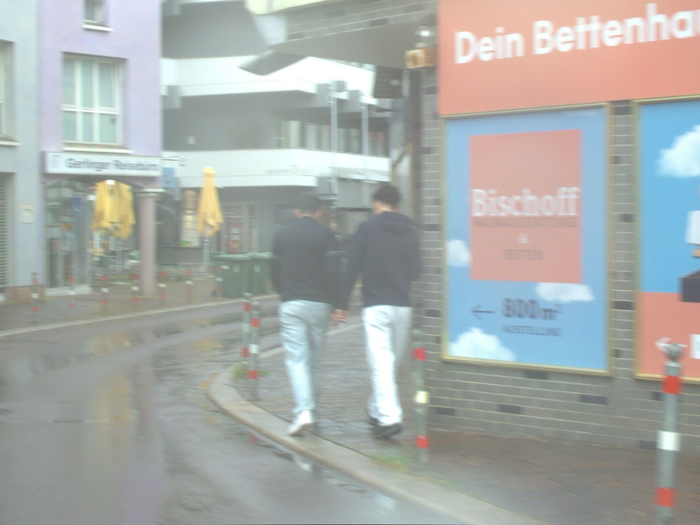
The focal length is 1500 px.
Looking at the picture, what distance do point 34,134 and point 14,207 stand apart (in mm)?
1644

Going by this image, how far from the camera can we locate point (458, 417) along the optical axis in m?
11.3

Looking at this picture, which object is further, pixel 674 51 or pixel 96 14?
pixel 96 14

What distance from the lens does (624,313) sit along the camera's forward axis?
33.1 feet

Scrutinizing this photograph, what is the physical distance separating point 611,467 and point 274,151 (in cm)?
4673

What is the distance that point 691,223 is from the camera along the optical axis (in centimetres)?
970

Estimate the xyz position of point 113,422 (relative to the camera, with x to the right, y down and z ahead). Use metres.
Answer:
(-1.93, 1.30, 12.26)

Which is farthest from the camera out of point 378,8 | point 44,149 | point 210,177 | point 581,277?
point 210,177

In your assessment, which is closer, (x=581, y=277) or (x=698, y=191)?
(x=698, y=191)

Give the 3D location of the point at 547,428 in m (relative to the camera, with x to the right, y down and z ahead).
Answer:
(1.41, 1.17, 10.66)

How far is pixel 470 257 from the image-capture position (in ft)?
36.8

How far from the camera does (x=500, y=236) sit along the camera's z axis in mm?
10980

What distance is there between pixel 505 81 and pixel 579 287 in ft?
5.28

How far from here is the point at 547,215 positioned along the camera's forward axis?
34.9 ft

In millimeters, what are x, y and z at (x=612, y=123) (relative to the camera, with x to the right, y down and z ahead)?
(1776, -934, 10157)

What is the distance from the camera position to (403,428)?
35.9 feet

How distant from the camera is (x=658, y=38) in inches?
387

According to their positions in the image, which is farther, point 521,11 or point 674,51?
point 521,11

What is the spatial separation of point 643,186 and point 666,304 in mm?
789

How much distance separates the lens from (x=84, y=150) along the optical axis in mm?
34371

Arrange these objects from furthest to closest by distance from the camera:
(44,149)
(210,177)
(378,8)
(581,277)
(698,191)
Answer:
(210,177) → (44,149) → (378,8) → (581,277) → (698,191)

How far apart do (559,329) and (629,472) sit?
1413 mm

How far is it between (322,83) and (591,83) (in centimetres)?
4666
